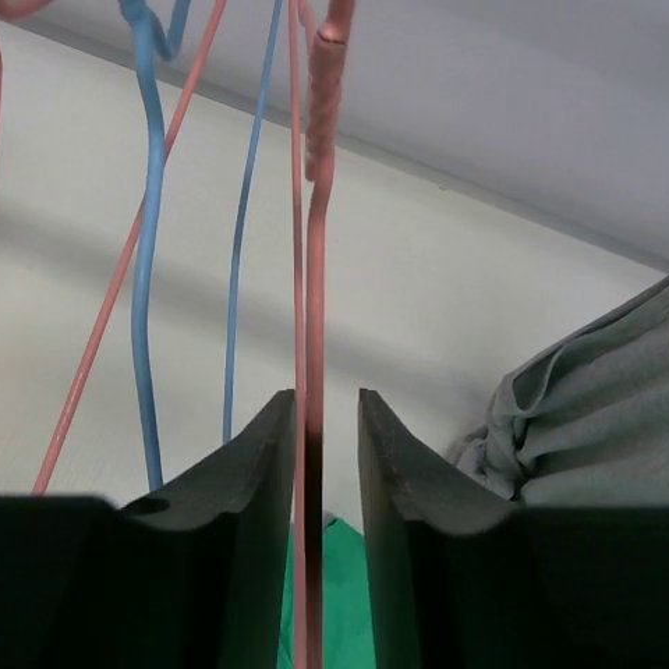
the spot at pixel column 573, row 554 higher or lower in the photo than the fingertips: Lower.
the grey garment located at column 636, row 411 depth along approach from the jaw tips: 8.9 centimetres.
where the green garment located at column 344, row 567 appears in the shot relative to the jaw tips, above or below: Below.
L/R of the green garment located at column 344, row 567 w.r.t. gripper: Right.
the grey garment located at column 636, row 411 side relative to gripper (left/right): Right.
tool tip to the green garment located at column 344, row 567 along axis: 5.7 centimetres.
